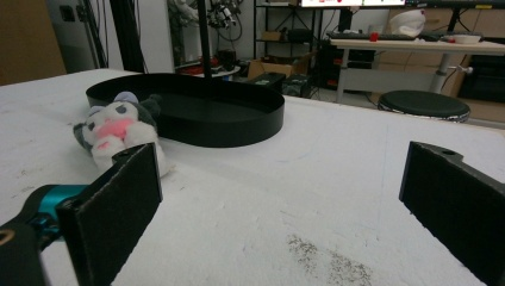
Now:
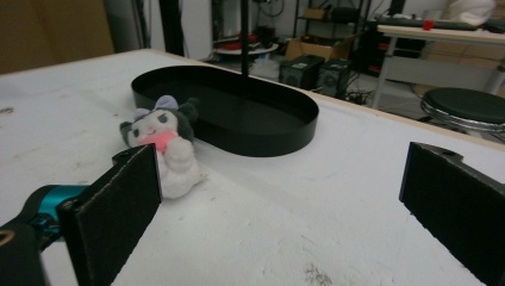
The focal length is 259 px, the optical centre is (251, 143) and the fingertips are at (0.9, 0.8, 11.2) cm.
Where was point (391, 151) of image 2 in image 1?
[358, 132]
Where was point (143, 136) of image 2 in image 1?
[99, 126]
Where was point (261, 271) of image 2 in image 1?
[241, 248]
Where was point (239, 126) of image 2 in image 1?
[207, 119]
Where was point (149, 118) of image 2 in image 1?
[106, 110]
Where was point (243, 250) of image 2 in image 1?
[219, 232]
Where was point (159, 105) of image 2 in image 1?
[117, 100]
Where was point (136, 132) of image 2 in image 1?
[91, 126]
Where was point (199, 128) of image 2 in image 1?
[163, 128]
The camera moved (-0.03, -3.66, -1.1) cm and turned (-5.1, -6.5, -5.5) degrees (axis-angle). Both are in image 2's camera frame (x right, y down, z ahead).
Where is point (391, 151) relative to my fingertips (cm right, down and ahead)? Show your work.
Same point in image 1: (358, 132)
Lens distortion: small
Corrected for the turn = (358, 132) rotated by (5.1, 6.5, 5.5) degrees = (397, 120)
Parallax in y = 120 - 151 = -31 px
Pixels from centre = 120 - 143 = -23 px
Depth = (focal length * move down - pixels from centre * move ahead) / parallax = (259 * (-3.66) - (-23) * (-1.1)) / (-31) = (-947.94 - 25.3) / (-31) = -973.24 / (-31) = 31.4 cm
Right of the camera = (x - centre x) * depth / focal length = (391 - 251) * 31.4 / 259 = 17.0 cm
Down from the camera = (y - centre y) * depth / focal length = (151 - 143) * 31.4 / 259 = 1.0 cm
Offset = (right, down, depth) - fingertips = (17.0, 1.0, 31.4) - (0.9, 0.8, 11.2) = (16.1, 0.2, 20.2) cm
Is that point where the fingertips would close? no
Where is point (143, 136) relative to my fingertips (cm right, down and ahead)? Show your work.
Same point in image 1: (99, 126)
Lens distortion: small
Corrected for the turn = (99, 126) rotated by (5.1, 6.5, 5.5) degrees = (138, 92)
Parallax in y = 92 - 136 = -44 px
Pixels from centre = 92 - 143 = -51 px
Depth = (focal length * move down - pixels from centre * move ahead) / parallax = (259 * (-3.66) - (-51) * (-1.1)) / (-44) = (-947.94 - 56.1) / (-44) = -1004.04 / (-44) = 22.8 cm
Right of the camera = (x - centre x) * depth / focal length = (143 - 251) * 22.8 / 259 = -9.5 cm
Down from the camera = (y - centre y) * depth / focal length = (136 - 143) * 22.8 / 259 = -0.6 cm
Offset = (right, down, depth) - fingertips = (-9.5, -0.6, 22.8) - (0.9, 0.8, 11.2) = (-10.4, -1.4, 11.6) cm
Is that point where the fingertips would close? no
